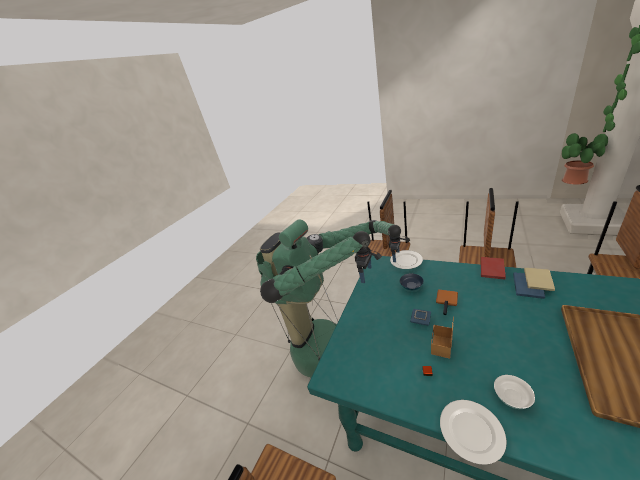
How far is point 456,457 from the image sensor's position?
1821 millimetres

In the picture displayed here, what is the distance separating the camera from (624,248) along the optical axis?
2314 mm

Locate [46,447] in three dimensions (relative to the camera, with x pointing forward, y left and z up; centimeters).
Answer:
(244.6, 237.4, -180.1)

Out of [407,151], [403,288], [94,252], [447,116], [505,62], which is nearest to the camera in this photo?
[403,288]

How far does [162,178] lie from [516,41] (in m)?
6.470

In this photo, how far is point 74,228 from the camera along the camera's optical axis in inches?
188.08

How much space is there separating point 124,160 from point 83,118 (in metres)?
0.862

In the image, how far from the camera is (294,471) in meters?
1.526

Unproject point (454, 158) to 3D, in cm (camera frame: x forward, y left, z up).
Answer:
(439.4, -209.7, 127.0)

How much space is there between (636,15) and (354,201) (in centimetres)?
384.2

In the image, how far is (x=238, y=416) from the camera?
2.336 metres

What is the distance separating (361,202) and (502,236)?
7.913 feet

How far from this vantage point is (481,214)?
13.662 ft

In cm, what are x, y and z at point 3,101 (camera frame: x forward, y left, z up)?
(396.4, 445.1, 194.8)

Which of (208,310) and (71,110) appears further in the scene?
(71,110)

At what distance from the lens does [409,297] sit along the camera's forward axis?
6.619 ft

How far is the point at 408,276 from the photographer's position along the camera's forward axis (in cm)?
215.9

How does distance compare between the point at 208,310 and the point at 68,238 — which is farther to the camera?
the point at 68,238

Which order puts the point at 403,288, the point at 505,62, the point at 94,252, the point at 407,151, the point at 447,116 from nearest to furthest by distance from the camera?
the point at 403,288
the point at 505,62
the point at 447,116
the point at 407,151
the point at 94,252

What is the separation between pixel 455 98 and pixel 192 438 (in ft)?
16.183

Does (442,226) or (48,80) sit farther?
(48,80)

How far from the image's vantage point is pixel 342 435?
6.763 ft

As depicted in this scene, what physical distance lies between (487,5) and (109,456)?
5.930 meters
